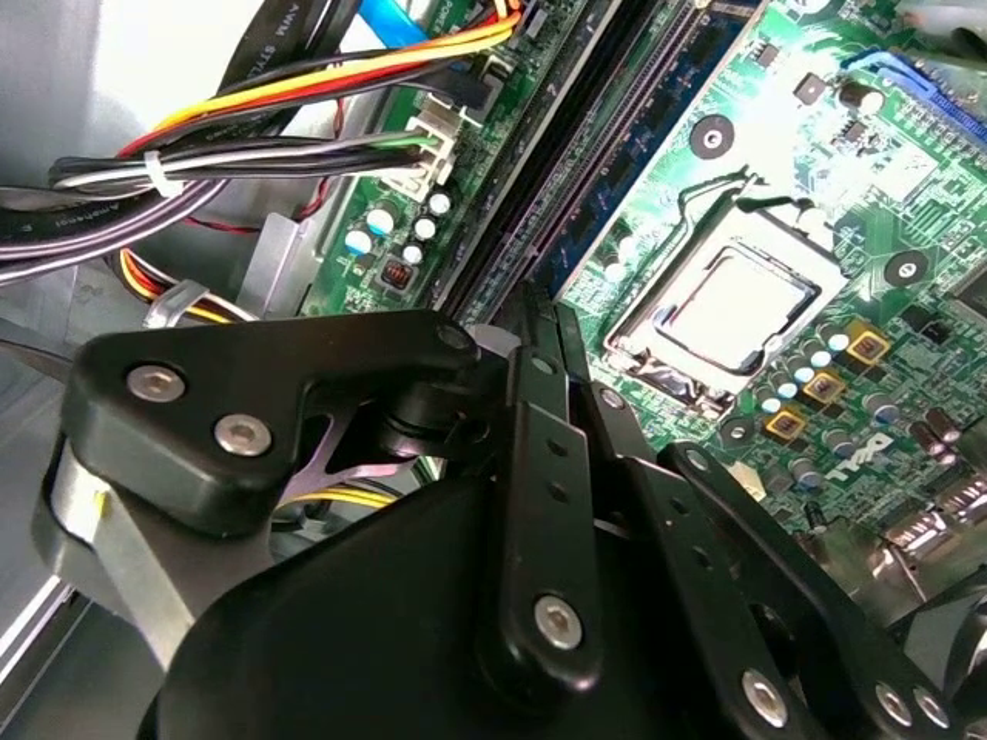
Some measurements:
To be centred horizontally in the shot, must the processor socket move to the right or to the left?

Left.

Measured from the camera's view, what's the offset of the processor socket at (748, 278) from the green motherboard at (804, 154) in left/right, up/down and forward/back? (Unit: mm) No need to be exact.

Left by 9 millimeters; down by 32 millimeters; forward by 16 millimeters.

